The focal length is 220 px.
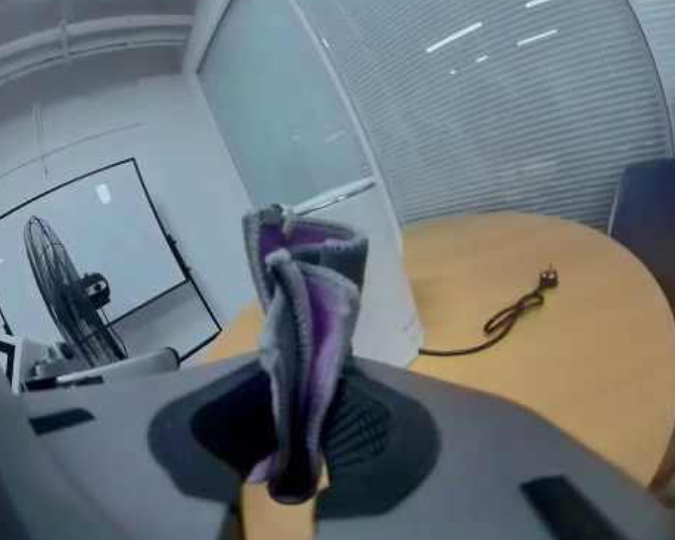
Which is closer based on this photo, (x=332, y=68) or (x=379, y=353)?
(x=379, y=353)

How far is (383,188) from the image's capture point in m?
0.94

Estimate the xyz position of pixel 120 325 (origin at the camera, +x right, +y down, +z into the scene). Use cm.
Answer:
(-148.4, 45.1, 112.4)

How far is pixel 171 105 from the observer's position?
1.25 m

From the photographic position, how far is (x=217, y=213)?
1.57m

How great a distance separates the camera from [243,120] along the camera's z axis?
3.935 feet

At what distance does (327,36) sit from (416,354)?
3.827 ft

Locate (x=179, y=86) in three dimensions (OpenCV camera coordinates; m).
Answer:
(-1.373, -1.614, 1.259)

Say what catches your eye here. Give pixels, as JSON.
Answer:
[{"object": "folded cloth", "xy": [305, 319]}]

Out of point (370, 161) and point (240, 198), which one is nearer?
point (370, 161)

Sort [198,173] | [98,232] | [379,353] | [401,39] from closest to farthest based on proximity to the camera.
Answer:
[379,353] → [401,39] → [98,232] → [198,173]

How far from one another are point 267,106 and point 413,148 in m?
0.88

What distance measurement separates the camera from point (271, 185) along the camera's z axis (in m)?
1.38

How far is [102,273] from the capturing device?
2.970ft

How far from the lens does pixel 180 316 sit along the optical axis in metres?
1.42

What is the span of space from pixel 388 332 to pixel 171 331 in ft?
5.67

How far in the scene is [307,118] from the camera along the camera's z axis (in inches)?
37.56

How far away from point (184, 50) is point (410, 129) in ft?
6.93
